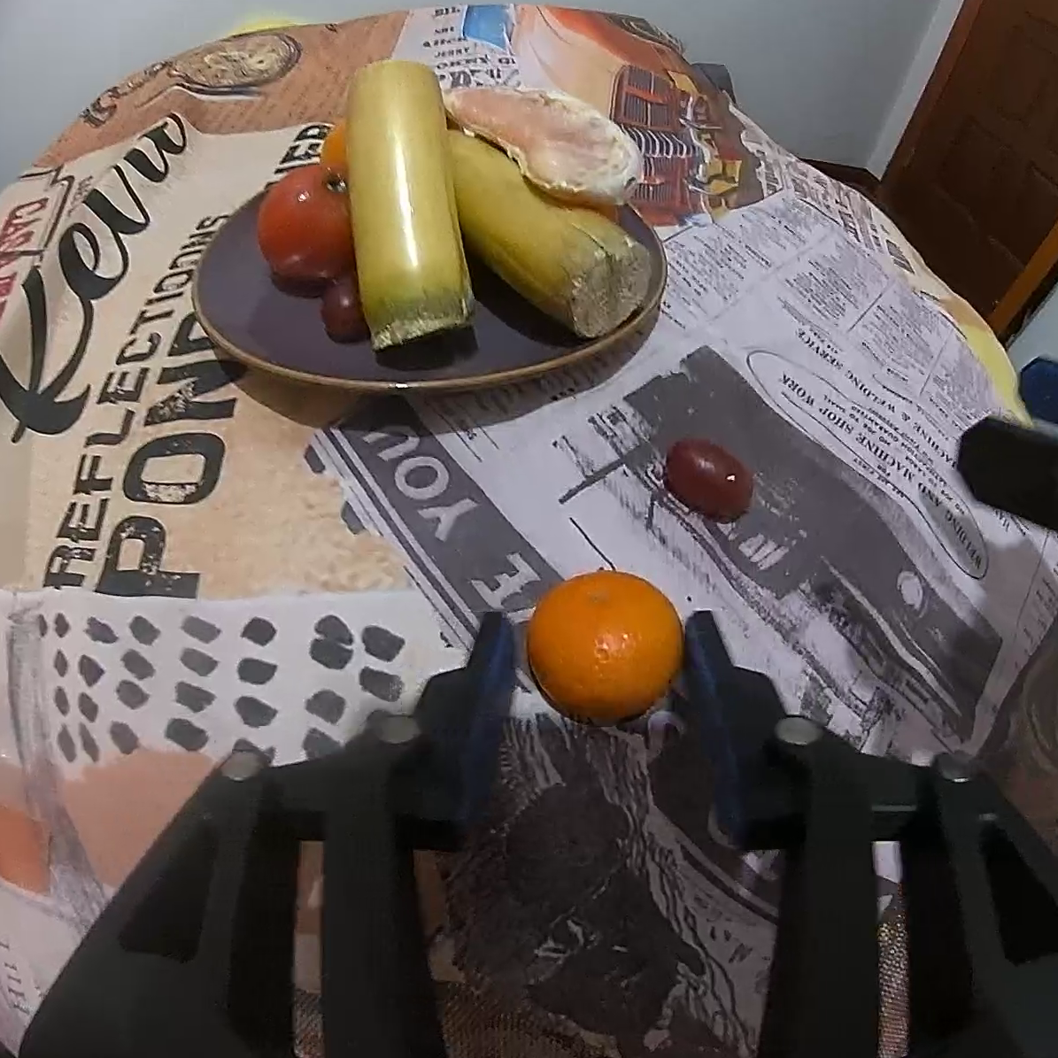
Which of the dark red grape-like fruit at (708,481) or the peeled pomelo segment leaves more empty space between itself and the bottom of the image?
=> The peeled pomelo segment.
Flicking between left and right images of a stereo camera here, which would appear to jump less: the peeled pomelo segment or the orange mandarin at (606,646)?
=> The peeled pomelo segment.
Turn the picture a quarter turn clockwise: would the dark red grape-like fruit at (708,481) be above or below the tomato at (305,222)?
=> Below.
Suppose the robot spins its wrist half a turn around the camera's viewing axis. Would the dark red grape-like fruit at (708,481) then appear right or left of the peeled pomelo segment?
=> Left.
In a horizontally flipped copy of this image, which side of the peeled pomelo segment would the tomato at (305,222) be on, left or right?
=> Right.
